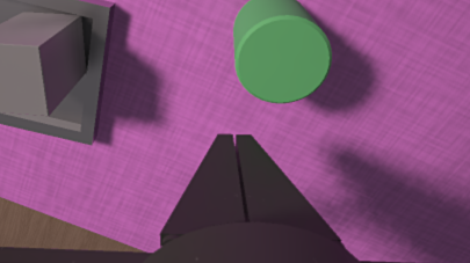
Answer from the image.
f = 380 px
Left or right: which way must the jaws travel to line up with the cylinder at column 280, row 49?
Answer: In the photo, the cylinder at column 280, row 49 is found to the right of the gripper.
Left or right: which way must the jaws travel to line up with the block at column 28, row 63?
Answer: In the photo, the block at column 28, row 63 is found to the left of the gripper.
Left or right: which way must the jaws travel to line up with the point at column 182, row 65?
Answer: In the photo, the point at column 182, row 65 is found to the left of the gripper.
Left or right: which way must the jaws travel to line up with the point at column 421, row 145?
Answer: In the photo, the point at column 421, row 145 is found to the right of the gripper.
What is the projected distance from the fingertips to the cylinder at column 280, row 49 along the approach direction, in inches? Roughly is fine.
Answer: For the fingertips to be even with the cylinder at column 280, row 49, the arm must advance 1 in.
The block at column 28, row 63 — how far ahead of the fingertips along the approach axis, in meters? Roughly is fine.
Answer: Along where the gripper points, the separation between its tips and the block at column 28, row 63 is 0.02 m.
